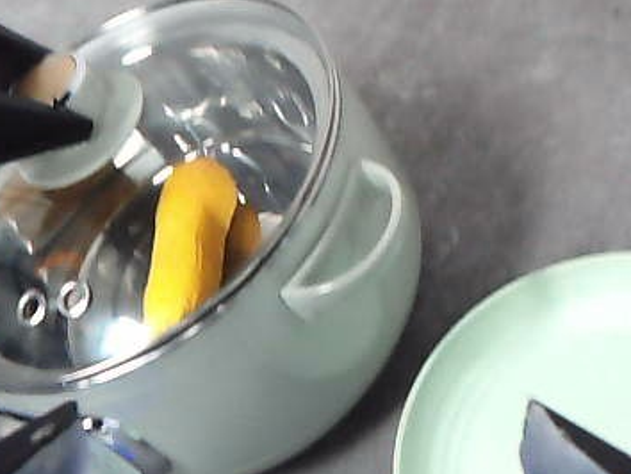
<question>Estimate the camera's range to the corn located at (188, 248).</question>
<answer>42.4 cm</answer>
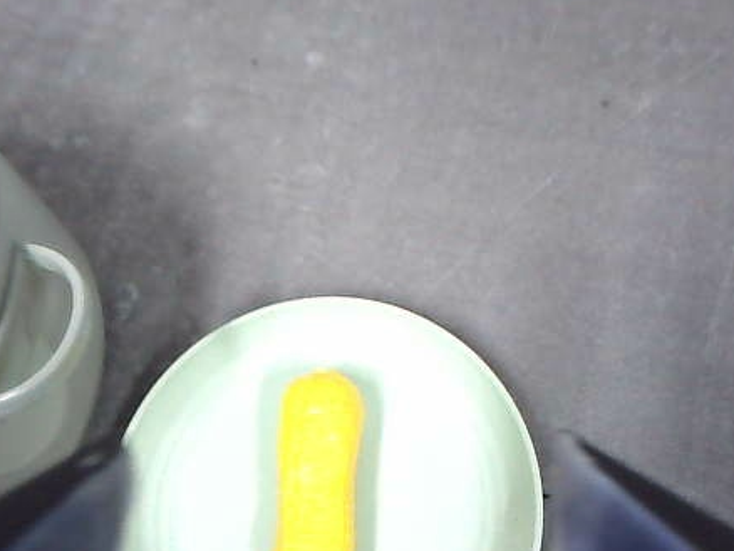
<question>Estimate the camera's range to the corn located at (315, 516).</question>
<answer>32.6 cm</answer>
